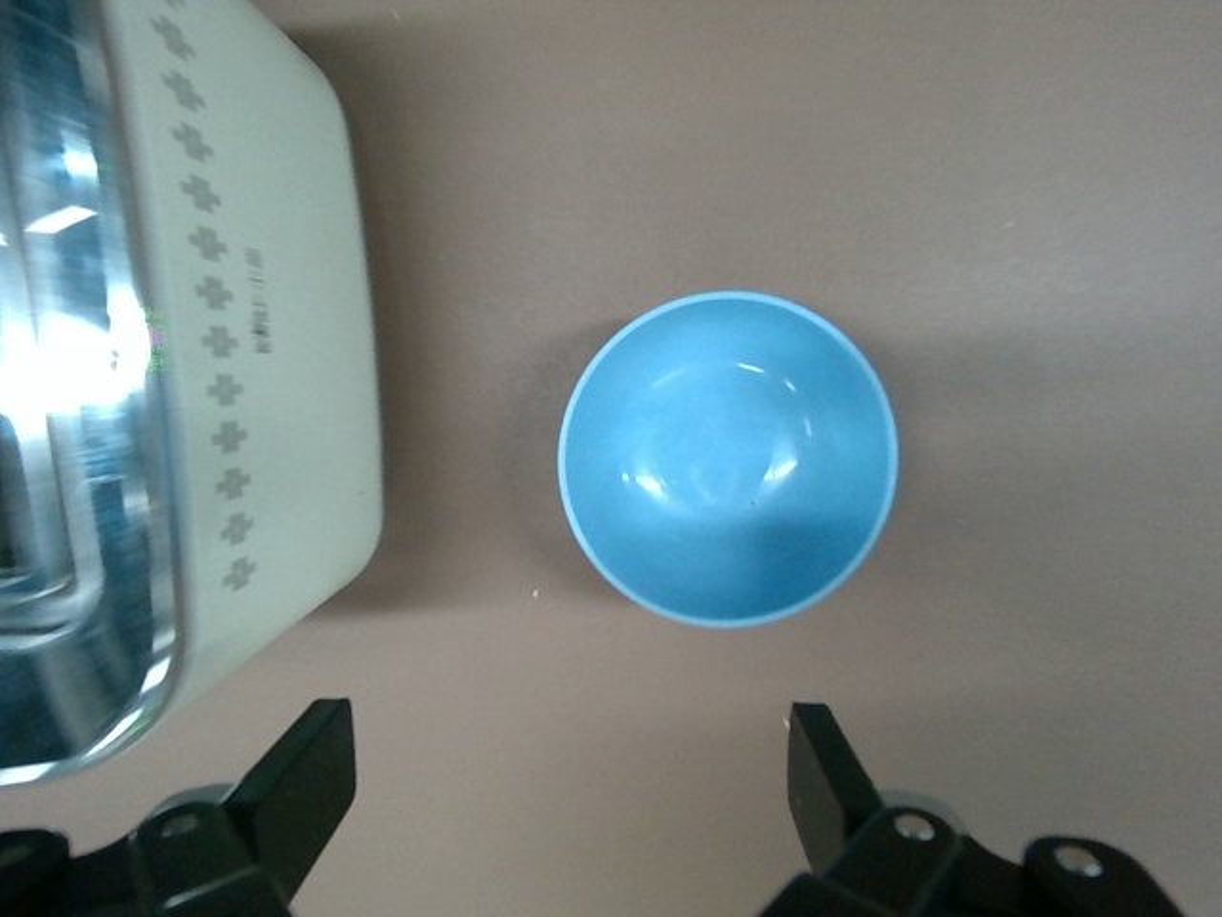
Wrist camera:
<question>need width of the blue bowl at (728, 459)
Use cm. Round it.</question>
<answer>14cm.</answer>
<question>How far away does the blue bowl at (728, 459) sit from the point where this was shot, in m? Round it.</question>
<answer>0.33m.</answer>
